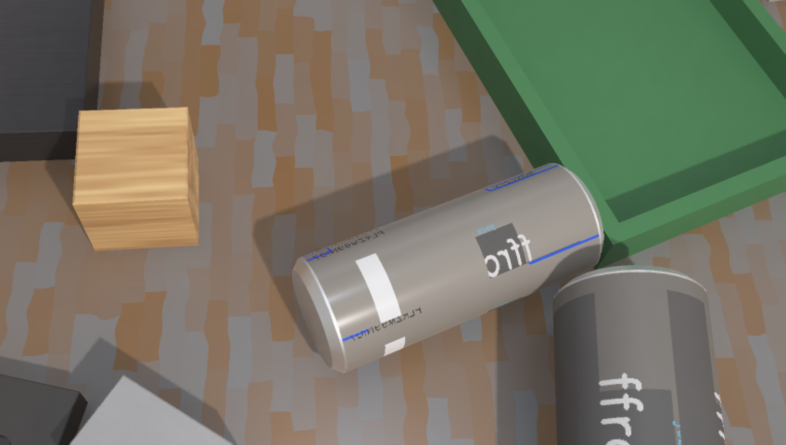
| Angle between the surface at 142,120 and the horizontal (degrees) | 0 |
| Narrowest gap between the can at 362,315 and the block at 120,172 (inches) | 2.0 |
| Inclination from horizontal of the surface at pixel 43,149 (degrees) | 90 |
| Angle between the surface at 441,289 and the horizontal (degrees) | 40 |
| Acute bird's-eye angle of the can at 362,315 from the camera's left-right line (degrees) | 25 |
